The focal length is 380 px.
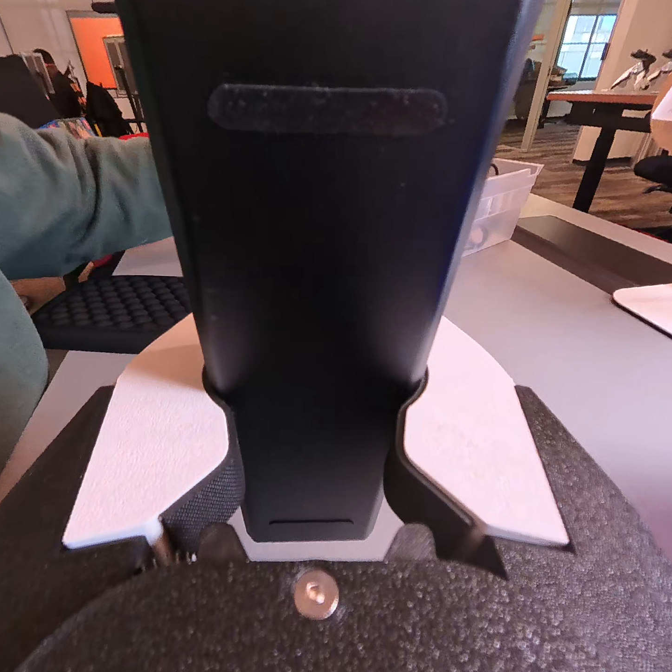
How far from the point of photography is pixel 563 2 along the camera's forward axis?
4.571 m

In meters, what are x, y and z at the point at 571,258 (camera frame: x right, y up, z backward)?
(0.308, 0.102, -0.511)

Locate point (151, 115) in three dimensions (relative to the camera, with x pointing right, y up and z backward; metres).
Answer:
(-0.024, 0.029, -0.047)

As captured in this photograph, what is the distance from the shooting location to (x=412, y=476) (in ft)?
0.233

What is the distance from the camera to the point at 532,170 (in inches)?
20.26

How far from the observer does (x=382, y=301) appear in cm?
6.9

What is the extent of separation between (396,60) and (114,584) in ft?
0.259

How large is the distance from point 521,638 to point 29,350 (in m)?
0.372

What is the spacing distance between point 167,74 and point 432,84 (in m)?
0.032

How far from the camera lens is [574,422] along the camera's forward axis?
27.3 centimetres

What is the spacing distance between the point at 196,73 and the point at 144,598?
66 mm

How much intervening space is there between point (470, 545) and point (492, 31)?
0.073 meters

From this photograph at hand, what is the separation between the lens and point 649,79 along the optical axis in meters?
1.993

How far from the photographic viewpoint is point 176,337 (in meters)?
0.104

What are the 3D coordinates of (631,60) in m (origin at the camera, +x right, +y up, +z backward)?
(3.053, 2.868, -4.048)

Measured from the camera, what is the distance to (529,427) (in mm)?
82

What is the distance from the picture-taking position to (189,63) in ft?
0.141

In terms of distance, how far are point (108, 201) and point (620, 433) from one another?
1.628ft
